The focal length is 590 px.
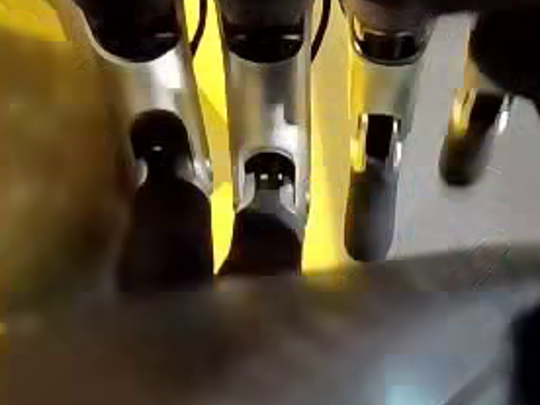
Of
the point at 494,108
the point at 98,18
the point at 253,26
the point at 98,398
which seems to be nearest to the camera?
the point at 98,398

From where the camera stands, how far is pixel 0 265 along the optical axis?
9.9cm

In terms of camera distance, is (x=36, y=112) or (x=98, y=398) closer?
(x=98, y=398)

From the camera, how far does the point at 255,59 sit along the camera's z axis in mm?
127

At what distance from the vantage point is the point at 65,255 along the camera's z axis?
0.348 ft

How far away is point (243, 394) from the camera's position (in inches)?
3.05

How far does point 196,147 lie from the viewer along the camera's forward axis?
0.12 meters

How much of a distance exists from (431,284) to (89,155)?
67 mm

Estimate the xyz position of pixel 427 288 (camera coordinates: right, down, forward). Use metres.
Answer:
(0.031, 0.017, 0.114)

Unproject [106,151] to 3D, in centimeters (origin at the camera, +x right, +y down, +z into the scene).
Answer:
(-2.7, -0.8, 11.4)

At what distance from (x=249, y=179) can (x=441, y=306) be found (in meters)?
0.06

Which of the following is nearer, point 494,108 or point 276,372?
point 276,372

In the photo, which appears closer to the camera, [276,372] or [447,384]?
[276,372]

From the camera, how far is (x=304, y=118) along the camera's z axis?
0.15 metres

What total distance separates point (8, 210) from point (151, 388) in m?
0.04

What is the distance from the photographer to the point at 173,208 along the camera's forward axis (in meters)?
0.11

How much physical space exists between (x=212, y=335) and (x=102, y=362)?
14 millimetres

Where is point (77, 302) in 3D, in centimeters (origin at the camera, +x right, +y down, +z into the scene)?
(-2.9, 1.6, 10.0)

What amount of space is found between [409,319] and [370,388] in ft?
0.06

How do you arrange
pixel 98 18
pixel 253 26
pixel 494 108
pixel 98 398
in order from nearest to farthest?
pixel 98 398 < pixel 98 18 < pixel 253 26 < pixel 494 108

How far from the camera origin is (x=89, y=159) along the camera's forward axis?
0.370ft

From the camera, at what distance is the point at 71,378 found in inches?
3.04

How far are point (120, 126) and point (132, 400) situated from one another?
2.08 inches
